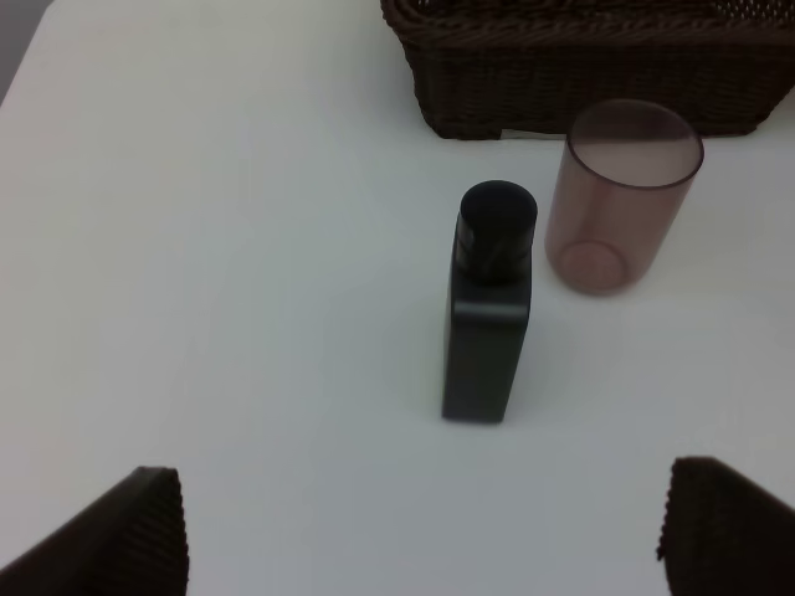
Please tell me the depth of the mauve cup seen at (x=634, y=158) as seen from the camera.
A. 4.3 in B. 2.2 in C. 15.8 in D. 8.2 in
C
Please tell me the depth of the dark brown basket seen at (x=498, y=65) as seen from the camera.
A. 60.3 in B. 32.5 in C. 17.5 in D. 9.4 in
C
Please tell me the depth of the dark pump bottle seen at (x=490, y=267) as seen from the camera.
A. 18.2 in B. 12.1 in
B
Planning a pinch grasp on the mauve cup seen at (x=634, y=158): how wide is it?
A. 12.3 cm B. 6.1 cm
B
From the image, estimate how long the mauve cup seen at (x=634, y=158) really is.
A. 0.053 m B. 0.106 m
B
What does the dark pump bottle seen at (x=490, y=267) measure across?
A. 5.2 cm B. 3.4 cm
B
